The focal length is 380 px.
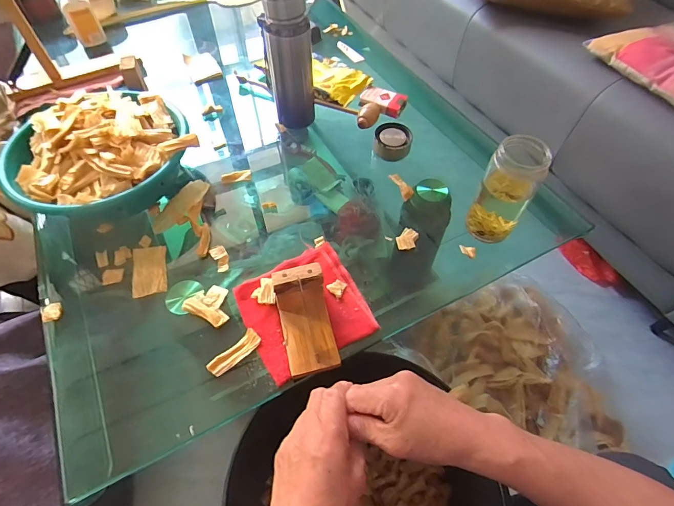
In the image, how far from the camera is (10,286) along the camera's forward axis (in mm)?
759

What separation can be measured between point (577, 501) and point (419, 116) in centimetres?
100.3

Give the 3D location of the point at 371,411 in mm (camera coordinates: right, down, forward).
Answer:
(32, 146, 351)

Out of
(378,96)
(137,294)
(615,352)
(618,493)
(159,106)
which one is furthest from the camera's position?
(615,352)

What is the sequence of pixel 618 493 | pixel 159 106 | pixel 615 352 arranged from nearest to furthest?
pixel 618 493 < pixel 159 106 < pixel 615 352

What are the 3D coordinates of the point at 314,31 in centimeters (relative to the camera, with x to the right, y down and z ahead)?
(-5.2, -51.5, 86.9)

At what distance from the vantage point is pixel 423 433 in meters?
0.33

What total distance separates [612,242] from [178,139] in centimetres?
102.7

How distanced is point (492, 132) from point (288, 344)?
98.5 cm

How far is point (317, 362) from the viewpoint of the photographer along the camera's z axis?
45.2cm

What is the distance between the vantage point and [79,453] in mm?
446

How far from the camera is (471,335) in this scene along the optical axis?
84.2cm

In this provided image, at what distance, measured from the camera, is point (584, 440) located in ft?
2.50

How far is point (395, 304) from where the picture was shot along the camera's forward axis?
86.5 centimetres

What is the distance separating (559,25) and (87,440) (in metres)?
1.13

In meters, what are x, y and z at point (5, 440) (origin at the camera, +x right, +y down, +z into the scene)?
(-0.459, 0.260, 0.527)

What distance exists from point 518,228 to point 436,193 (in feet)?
0.77

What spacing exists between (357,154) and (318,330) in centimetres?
77.3

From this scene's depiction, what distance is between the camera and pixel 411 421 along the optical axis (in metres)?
0.33

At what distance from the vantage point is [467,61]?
41.47 inches

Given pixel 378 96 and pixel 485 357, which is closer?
pixel 378 96

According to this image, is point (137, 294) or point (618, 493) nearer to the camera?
point (618, 493)

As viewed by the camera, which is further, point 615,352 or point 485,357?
point 615,352
